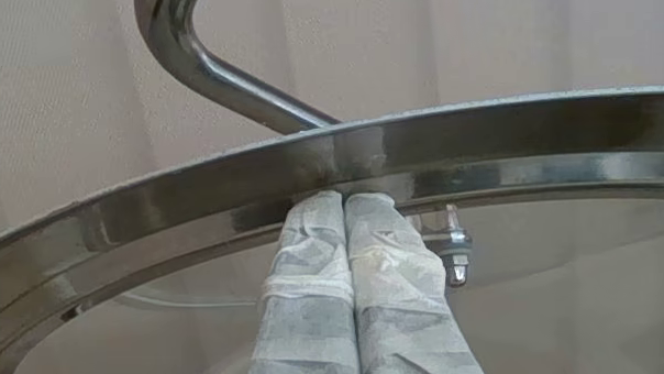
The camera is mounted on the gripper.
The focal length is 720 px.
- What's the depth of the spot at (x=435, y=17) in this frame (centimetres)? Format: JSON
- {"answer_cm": 35.3}
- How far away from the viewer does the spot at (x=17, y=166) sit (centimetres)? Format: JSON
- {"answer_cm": 31.4}
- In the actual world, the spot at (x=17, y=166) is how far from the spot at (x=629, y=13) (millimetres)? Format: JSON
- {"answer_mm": 309}
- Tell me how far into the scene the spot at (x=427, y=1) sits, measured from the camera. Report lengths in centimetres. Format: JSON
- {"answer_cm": 34.9}
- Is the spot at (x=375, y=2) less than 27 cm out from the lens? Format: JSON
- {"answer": false}
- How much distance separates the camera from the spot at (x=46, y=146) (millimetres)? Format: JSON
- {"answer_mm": 315}
